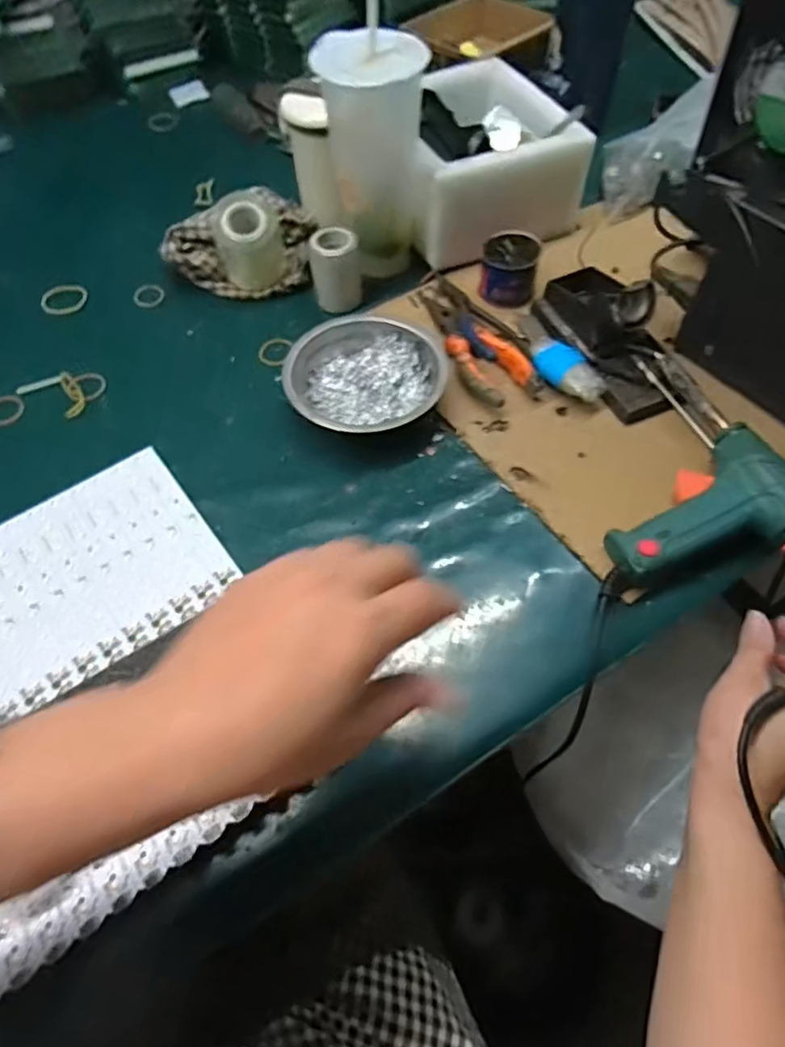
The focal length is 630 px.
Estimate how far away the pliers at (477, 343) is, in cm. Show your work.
Edge pixels: (436, 278), (501, 407)
Actual span parallel to the image plane ≈ 12.7 cm
Span in pixels = √((501 - 436)² + (407 - 278)²) = 144 px
Distance from the camera = focal length × actual span / span in pixels = 630 × 12.7 / 144 = 55.6 cm
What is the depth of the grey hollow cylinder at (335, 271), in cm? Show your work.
Edge pixels: (329, 226), (342, 314)
Actual span parallel to the image plane ≈ 8.2 cm
Span in pixels = √((342 - 329)² + (314 - 226)²) = 89 px
Distance from the camera = focal length × actual span / span in pixels = 630 × 8.2 / 89 = 58.0 cm
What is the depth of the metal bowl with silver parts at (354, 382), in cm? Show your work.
Edge pixels: (281, 374), (448, 374)
Actual span parallel to the image plane ≈ 14.0 cm
Span in pixels = 448 - 281 = 167 px
Distance from the camera = focal length × actual span / span in pixels = 630 × 14.0 / 167 = 52.8 cm
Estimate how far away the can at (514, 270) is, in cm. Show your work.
Edge pixels: (510, 232), (510, 309)
Actual span parallel to the image plane ≈ 7.1 cm
Span in pixels = 309 - 232 = 77 px
Distance from the camera = focal length × actual span / span in pixels = 630 × 7.1 / 77 = 58.1 cm
